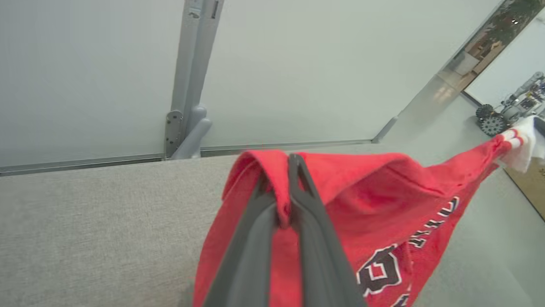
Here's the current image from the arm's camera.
The camera's distance to the grey metal post near (195, 77) comes out to 56 cm.
Along the camera's viewing axis, the spot at (36, 59) is 38 cm out.
The spot at (10, 94) and the grey metal post near (195, 77) sit about 33 cm from each other.
Seen from the camera, the spot at (10, 94) lies at a depth of 40 cm.
Depth comparison of the spot at (296, 100) and the spot at (355, 14): the farther is the spot at (296, 100).
